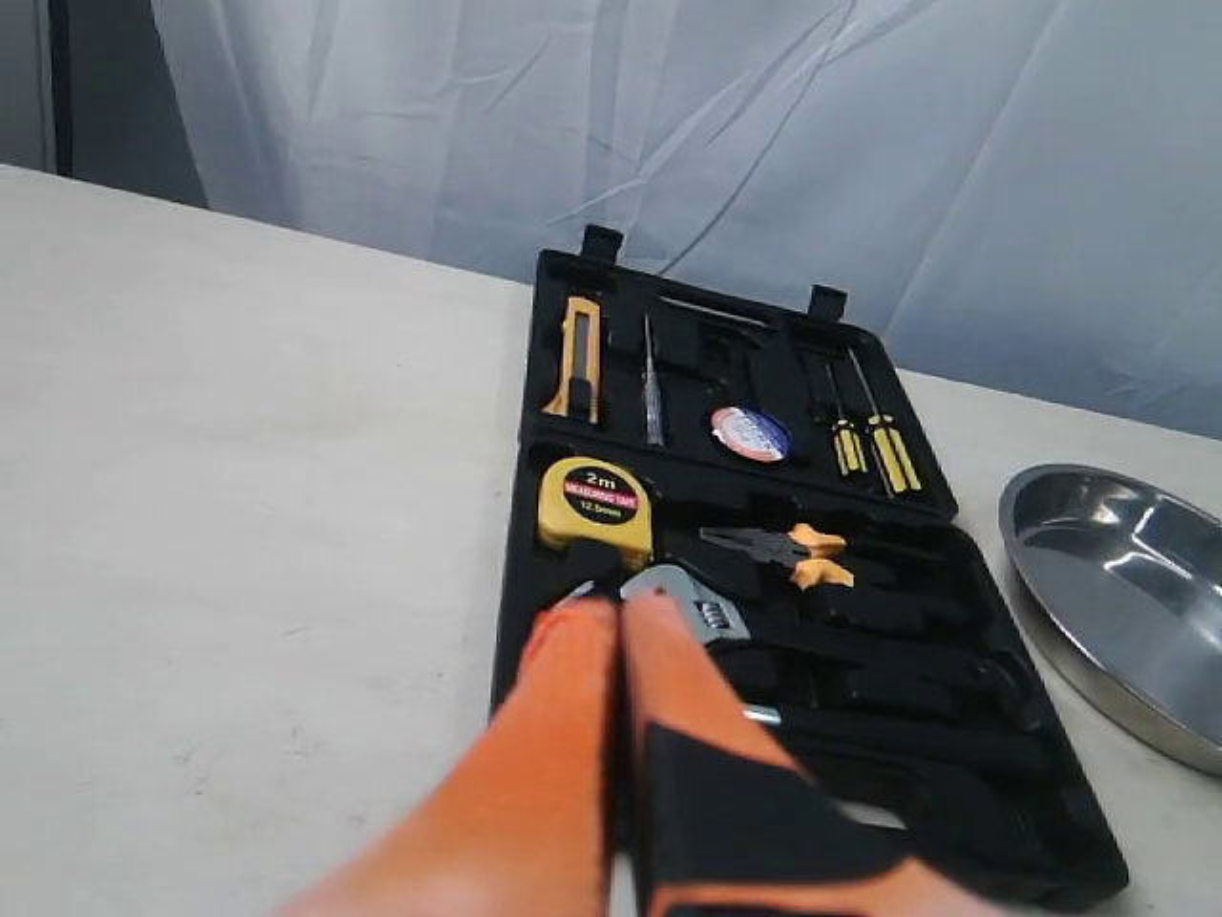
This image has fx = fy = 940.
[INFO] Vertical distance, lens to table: 33.6 centimetres.
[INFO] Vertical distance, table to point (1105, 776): 0.0 centimetres.
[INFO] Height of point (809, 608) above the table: 2.3 centimetres.
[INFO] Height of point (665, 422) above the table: 3.0 centimetres.
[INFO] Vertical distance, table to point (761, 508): 2.8 centimetres.
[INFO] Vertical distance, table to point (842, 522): 2.9 centimetres.
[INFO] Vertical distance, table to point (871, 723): 3.3 centimetres.
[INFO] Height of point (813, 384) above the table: 2.3 centimetres.
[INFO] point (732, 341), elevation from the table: 2.6 centimetres.
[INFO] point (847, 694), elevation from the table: 3.1 centimetres.
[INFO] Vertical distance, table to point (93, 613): 0.0 centimetres.
